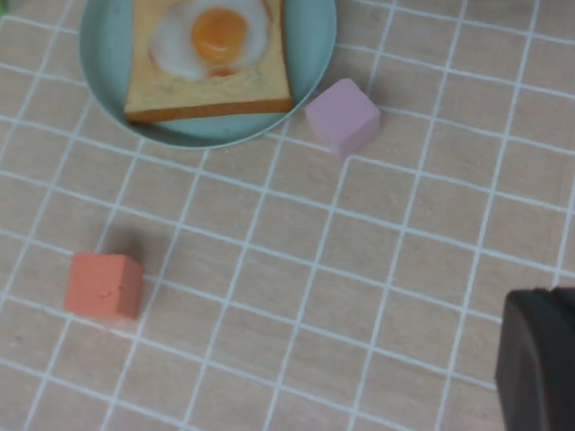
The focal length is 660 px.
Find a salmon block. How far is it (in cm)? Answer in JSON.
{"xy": [106, 275], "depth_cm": 40.7}
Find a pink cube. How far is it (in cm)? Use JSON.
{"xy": [343, 114], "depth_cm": 42.1}
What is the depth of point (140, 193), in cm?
45.8
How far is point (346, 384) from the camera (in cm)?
40.5
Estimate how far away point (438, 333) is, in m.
0.407
